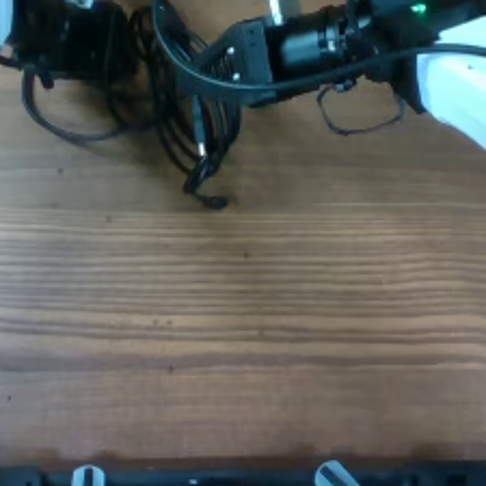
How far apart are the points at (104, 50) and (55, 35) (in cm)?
4.7
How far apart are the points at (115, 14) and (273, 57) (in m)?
0.168
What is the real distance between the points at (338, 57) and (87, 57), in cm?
22.4
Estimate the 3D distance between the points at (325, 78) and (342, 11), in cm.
5.1
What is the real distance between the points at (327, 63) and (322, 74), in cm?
1.1
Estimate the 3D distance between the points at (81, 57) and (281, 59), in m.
0.188
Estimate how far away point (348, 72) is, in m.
0.732
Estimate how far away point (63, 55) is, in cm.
82.8
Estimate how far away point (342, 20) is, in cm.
72.4
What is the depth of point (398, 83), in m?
0.664
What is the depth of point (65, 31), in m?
0.813
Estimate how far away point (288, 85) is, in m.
0.745
